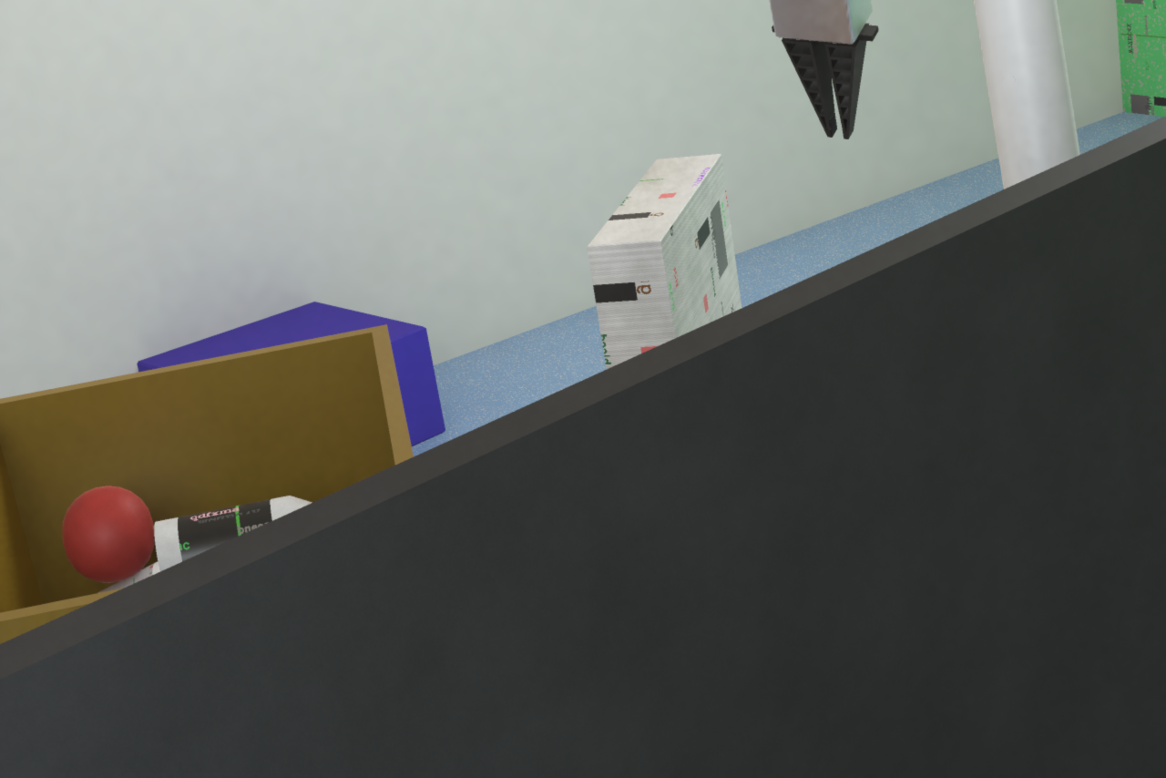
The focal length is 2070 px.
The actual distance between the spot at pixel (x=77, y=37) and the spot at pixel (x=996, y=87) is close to 8.5 ft.
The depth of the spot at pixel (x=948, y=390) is 2.6 ft.
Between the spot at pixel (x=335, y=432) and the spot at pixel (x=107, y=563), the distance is 0.7 ft.
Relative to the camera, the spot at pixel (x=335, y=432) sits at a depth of 5.0 ft.
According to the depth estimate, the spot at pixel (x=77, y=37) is 12.2 ft from the camera.
